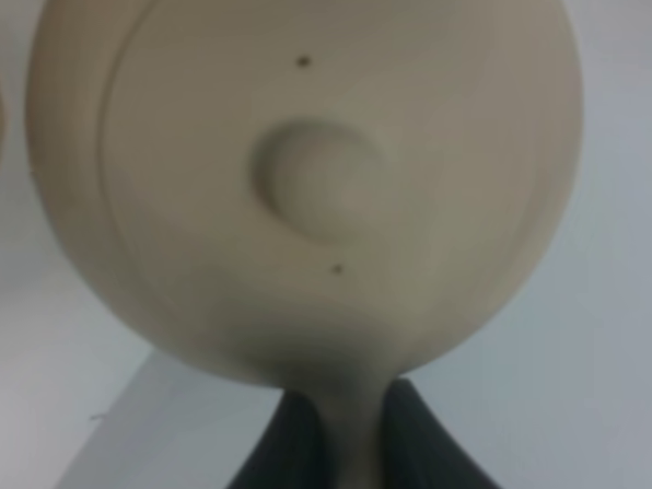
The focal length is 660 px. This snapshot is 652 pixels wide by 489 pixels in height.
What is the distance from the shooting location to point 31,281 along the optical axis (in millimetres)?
205

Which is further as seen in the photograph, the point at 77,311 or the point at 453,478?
the point at 77,311

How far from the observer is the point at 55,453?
268 mm

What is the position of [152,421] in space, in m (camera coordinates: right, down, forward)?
(-0.075, 0.077, 0.292)

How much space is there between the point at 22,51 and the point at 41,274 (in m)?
0.08

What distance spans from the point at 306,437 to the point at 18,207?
0.414 ft

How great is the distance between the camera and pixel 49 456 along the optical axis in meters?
0.27

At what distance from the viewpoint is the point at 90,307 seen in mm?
233

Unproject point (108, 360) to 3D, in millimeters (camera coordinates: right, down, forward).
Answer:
(-84, 45, 260)

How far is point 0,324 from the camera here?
0.677 ft

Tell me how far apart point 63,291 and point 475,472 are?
0.17m

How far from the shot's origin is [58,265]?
0.21 metres

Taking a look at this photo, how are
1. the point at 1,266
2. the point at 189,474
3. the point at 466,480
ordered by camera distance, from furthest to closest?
the point at 189,474
the point at 1,266
the point at 466,480

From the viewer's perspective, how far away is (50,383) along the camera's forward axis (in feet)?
0.79

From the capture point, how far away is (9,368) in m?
0.22

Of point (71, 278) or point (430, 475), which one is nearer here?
point (430, 475)
